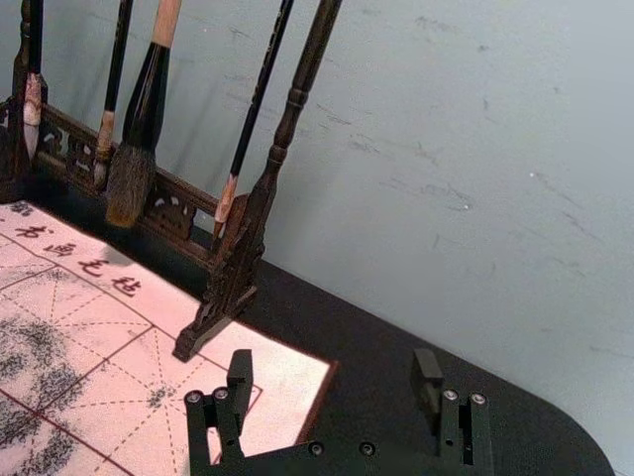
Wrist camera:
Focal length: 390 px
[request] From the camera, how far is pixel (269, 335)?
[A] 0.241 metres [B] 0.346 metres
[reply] [B] 0.346 metres
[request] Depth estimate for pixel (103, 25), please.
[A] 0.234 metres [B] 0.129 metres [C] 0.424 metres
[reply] [C] 0.424 metres
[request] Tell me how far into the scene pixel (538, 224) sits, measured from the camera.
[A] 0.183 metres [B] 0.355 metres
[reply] [B] 0.355 metres
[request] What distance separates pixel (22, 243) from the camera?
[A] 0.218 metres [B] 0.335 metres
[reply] [B] 0.335 metres
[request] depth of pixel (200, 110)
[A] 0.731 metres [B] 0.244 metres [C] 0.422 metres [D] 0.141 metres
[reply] [C] 0.422 metres
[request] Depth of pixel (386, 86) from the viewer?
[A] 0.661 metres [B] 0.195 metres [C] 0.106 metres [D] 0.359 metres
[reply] [D] 0.359 metres
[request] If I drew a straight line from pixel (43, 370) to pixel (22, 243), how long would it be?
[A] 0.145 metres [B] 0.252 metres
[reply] [A] 0.145 metres
